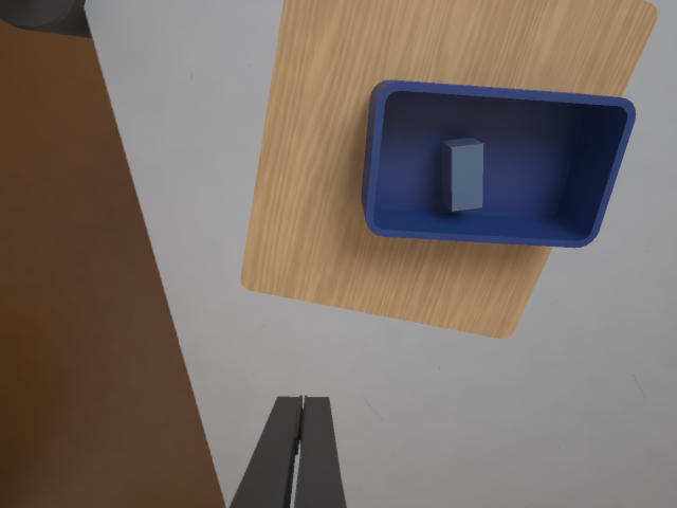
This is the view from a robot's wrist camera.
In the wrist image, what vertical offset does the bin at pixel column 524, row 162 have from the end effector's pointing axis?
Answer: 0.017 m up
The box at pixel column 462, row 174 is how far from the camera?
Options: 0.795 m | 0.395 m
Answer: 0.395 m
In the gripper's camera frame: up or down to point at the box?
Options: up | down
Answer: up
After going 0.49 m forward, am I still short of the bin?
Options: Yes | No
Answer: No
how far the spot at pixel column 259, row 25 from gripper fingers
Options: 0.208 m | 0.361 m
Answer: 0.361 m
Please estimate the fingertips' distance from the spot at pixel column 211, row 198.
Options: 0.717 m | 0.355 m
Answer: 0.355 m
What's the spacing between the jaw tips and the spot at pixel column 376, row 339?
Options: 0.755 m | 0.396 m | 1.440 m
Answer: 0.396 m
